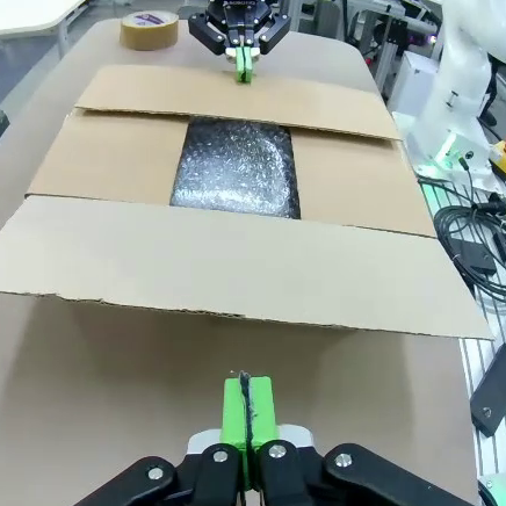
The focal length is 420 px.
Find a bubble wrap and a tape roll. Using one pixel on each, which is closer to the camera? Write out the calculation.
Bubble wrap: pixel (237, 167), depth: about 35.9 cm
Tape roll: pixel (149, 30), depth: about 67.8 cm
Depths: 35.9 < 67.8
Closer: bubble wrap
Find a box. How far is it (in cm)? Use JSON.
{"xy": [95, 233], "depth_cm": 27.8}
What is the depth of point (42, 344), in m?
0.361
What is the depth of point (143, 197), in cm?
32.7
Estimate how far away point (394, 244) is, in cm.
30.2
